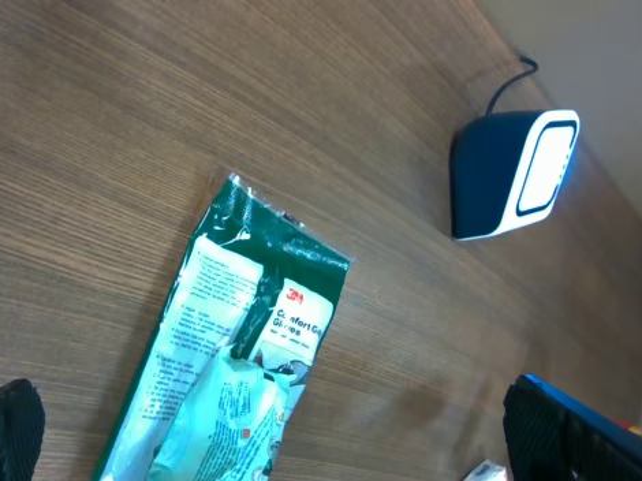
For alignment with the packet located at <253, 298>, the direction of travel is left.
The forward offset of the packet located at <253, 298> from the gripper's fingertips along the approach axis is 18.3 cm.
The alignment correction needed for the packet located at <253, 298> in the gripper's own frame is 1.4 cm left and 9.1 cm down.
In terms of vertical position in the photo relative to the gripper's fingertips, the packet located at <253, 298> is further up.
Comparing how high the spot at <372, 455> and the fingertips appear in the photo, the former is lower.
